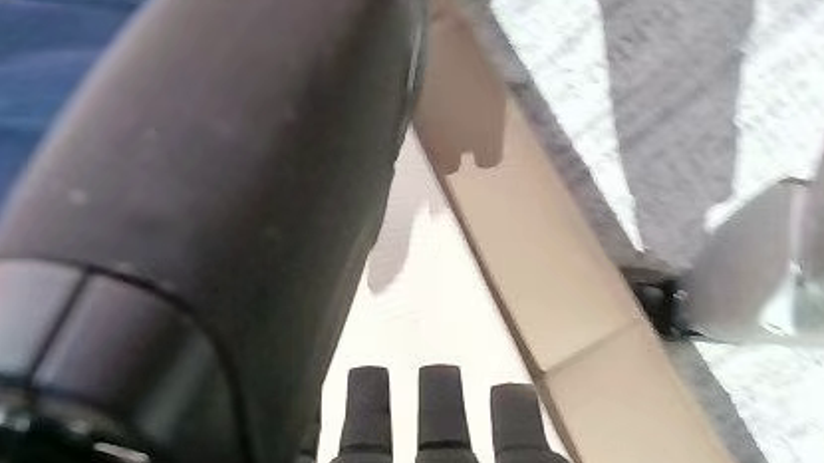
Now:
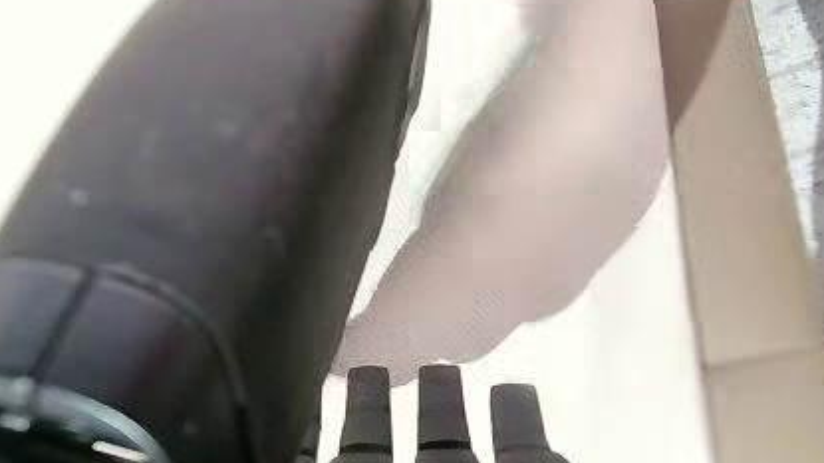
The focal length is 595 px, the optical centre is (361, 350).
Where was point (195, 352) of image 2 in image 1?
on the gripper
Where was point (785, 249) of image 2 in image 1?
[576, 250]
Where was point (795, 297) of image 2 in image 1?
[599, 290]
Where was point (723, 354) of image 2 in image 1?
[556, 364]
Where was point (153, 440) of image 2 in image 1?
on the gripper
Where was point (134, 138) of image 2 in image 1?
on the gripper
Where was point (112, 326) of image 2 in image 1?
on the gripper
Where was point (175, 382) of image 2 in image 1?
on the gripper
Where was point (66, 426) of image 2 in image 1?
on the gripper
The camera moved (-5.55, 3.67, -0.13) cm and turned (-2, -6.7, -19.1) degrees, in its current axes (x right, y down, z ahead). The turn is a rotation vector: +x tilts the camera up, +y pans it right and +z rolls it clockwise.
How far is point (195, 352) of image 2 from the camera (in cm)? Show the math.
In image 1: it moves with the camera, so can't triangulate
Depth by eye ≈ 5.4 cm
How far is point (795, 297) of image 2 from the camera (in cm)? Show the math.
In image 1: (599, 290)
Lens distortion: small
Corrected for the turn = (599, 290) rotated by (2, 6.7, 19.1) degrees = (694, 363)
Shift in x = 694 - 795 = -101 px
Pixels from centre = 694 - 361 = 333 px
Depth = (focal length × move right - pixels from centre × move ahead) / shift = (595 × (-5.55) - 333 × (-0.13)) / (-101) = (-3302.25 - (-43.29)) / (-101) = -3258.96 / (-101) = 32.3 cm
